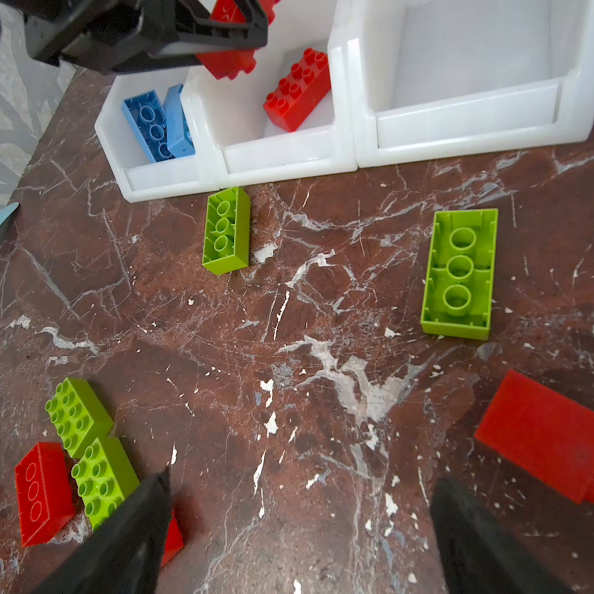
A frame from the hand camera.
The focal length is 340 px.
<question>To stop the red lego seen at 547,434 from being pushed sideways into the blue lego seen at 177,132, which side of the red lego seen at 547,434 should a stopper go on, right or left, as the camera sees it?
A: right
B: left</question>
<answer>B</answer>
<question>If the robot finishes with the blue lego seen at 177,132 and moves on to the red lego seen at 547,434, is its sideways motion in the image to the right or left?
A: left
B: right</question>
<answer>B</answer>
<question>If a torch held at the camera lights two identical objects, which ends up lit more weakly, the red lego seen at 547,434 or the blue lego seen at 177,132?
A: the blue lego
B: the red lego</question>
<answer>A</answer>
<question>Would the blue lego seen at 177,132 need a longer hook than the red lego seen at 547,434 to pull it in to the camera?
A: yes
B: no</question>
<answer>A</answer>
<question>With y measured downward from the top of the image, whose center has the higher y number, the red lego seen at 547,434 or the blue lego seen at 177,132?
A: the red lego
B: the blue lego</question>
<answer>A</answer>
